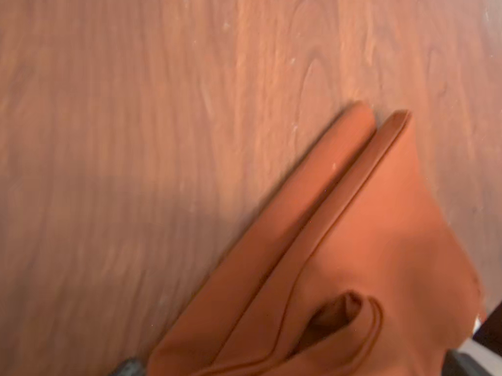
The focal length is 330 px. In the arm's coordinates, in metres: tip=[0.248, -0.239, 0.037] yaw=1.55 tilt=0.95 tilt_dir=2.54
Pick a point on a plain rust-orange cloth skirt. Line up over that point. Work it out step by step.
Plain rust-orange cloth skirt: at (294, 366)
Where the gripper would land: (265, 354)
Gap right in the picture ≈ 0.006 m
Gap up in the picture ≈ -0.003 m
Picture right, in the arm's axes = (cos(yaw), sin(yaw)) = (cos(1.55), sin(1.55)) = (0.021, 1.000)
Picture up, in the arm's axes = (-sin(yaw), cos(yaw)) = (-1.000, 0.021)
Move = gap right × picture right + gap up × picture up = 0.006 × (0.021, 1.000) + (-0.003) × (-1.000, 0.021) = (0.003, 0.006) m
Goal = tip + move = (0.248, -0.239) + (0.003, 0.006) = (0.251, -0.233) m
Distance to move = √(0.003² + 0.006²) = 0.007 m
Lined up before moving (within 0.02 m)? 0.007 < 0.02, so yes
